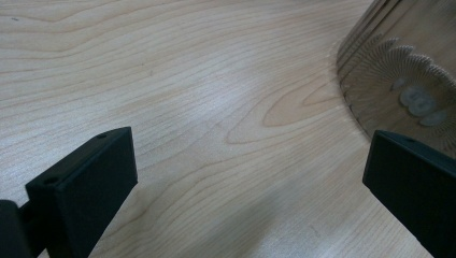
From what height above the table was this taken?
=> 117mm.
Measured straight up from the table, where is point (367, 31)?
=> 40mm.
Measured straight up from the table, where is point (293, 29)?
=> 0mm.
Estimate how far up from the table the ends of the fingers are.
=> 21mm.
